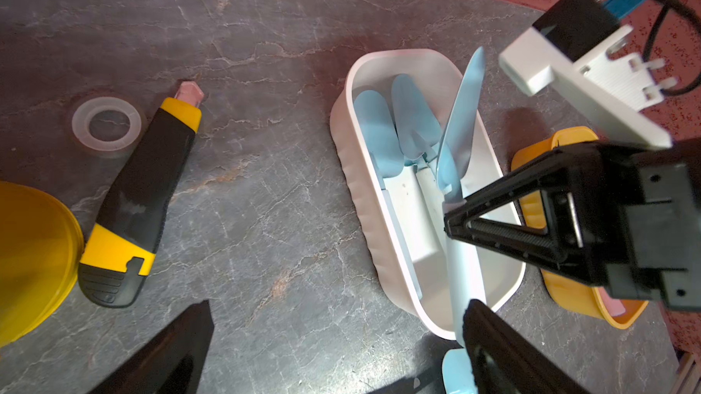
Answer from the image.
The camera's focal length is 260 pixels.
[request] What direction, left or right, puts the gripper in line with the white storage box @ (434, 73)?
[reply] Relative to the gripper, the white storage box @ (434, 73) is on the right.
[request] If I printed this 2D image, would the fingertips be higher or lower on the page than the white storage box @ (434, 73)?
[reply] The fingertips are lower in the 2D image.
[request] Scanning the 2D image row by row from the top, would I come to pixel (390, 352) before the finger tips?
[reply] No.
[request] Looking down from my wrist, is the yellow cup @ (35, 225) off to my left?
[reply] yes
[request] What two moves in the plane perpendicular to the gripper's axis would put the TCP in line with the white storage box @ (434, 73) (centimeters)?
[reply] The alignment correction needed for the white storage box @ (434, 73) in the gripper's own frame is 11.4 centimeters to the right and 4.3 centimeters up.
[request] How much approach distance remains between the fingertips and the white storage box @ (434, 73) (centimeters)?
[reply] Along the gripper's pointing direction, the white storage box @ (434, 73) lies ahead of the fingertips by 24.8 centimeters.
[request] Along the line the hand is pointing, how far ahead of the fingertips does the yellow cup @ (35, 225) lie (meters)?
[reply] The approach depth from the fingertips to the yellow cup @ (35, 225) is about 0.045 meters.
